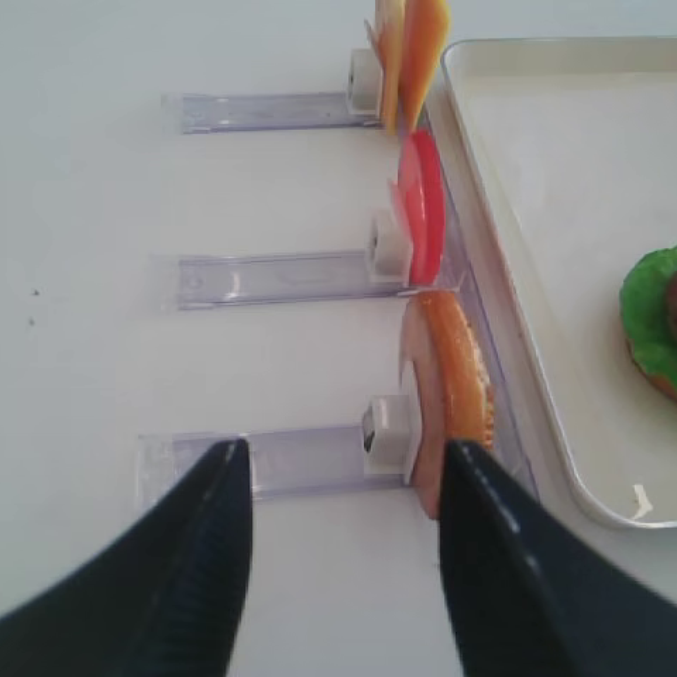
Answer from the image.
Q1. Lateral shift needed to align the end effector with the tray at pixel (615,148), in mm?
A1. right: 192 millimeters

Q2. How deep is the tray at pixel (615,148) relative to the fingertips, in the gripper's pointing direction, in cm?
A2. 38.5 centimeters

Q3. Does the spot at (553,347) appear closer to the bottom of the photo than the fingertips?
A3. no

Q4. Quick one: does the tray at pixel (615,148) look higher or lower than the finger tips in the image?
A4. higher

